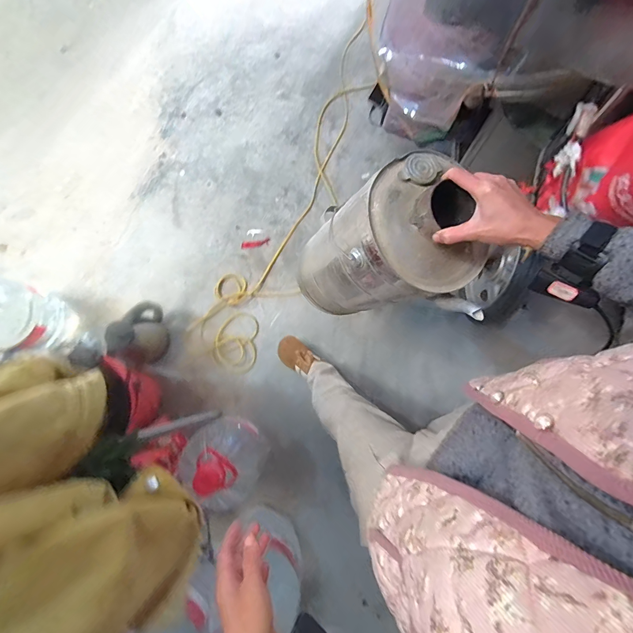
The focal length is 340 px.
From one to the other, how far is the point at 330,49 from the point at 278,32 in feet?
0.89

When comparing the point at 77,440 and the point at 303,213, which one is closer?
the point at 77,440

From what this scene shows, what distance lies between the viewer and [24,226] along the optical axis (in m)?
1.32

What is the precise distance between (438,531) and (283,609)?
862 mm

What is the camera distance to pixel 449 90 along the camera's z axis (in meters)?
0.87

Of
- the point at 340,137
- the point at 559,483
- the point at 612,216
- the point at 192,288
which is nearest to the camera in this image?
the point at 559,483

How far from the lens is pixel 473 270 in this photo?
51.9cm

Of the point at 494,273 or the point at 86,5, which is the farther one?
the point at 86,5

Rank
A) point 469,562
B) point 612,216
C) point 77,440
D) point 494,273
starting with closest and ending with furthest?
point 469,562 → point 77,440 → point 612,216 → point 494,273

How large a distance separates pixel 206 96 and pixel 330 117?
21.42 inches

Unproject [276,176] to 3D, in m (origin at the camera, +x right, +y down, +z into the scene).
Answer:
(-0.167, -0.573, 1.367)

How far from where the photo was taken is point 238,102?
1449mm

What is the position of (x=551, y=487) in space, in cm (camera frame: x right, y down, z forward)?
(16.2, 11.8, 23.6)

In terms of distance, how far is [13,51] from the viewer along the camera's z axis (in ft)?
4.93

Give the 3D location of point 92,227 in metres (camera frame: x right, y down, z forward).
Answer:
(-0.903, -0.358, 1.339)

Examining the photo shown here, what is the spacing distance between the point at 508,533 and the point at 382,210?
39.0cm

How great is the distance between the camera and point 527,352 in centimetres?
117.4

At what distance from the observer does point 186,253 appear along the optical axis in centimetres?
133.1

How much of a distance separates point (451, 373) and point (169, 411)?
3.399ft

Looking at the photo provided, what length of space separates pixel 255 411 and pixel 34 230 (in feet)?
3.73

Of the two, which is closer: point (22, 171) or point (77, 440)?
point (77, 440)

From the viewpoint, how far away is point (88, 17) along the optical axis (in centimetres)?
151.6

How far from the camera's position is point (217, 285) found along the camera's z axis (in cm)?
124.4
